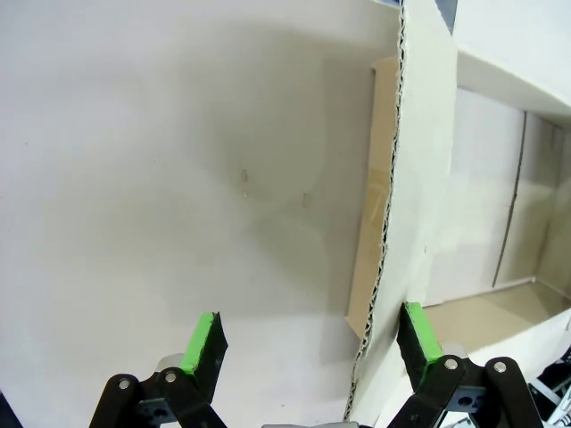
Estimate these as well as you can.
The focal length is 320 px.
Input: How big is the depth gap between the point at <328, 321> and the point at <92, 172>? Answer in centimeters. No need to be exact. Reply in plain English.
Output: It's 9 cm farther away.
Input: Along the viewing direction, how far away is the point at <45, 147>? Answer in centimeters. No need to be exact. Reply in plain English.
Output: 21 cm from the camera.
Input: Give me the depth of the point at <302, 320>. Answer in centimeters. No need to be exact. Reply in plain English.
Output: 31 cm, roughly.
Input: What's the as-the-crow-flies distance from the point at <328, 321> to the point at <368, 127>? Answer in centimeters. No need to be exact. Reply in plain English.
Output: I'd say 20 cm.
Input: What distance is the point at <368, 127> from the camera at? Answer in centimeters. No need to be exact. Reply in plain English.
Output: Around 27 cm.
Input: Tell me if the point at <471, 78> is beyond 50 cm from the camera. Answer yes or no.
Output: no
